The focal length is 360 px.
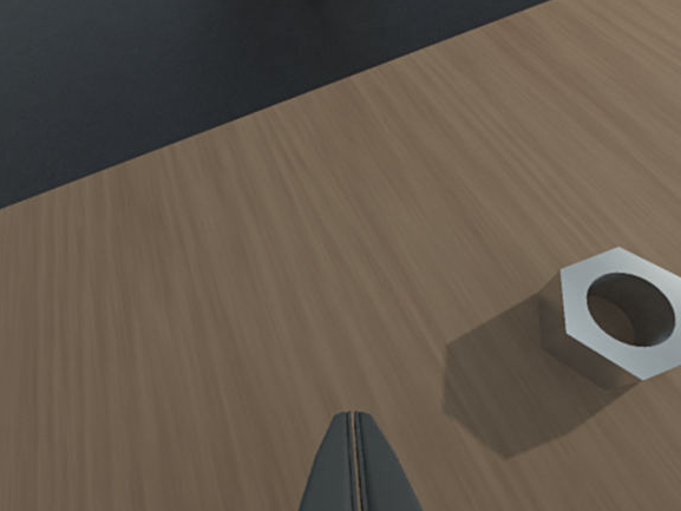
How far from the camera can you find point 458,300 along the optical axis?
0.460 feet

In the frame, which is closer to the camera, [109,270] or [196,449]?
[196,449]

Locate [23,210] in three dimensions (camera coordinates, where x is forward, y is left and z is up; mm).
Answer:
(189, 167, 23)

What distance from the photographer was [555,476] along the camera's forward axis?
110mm

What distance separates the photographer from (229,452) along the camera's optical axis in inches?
4.84

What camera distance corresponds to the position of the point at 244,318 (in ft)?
0.480

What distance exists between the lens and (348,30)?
1.319 metres

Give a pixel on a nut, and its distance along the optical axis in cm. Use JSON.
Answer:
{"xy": [642, 302], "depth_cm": 12.2}

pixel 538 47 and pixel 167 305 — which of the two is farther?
pixel 538 47

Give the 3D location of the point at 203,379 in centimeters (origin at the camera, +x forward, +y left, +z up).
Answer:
(13.6, 5.2, -4.8)

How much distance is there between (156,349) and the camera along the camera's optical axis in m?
0.144

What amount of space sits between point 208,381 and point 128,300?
0.055 meters

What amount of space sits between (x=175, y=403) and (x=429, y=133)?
0.546 ft

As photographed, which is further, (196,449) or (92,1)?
(92,1)

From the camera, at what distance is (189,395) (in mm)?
134

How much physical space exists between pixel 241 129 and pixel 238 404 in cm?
14.4

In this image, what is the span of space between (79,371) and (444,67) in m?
0.233

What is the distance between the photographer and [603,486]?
0.352 feet
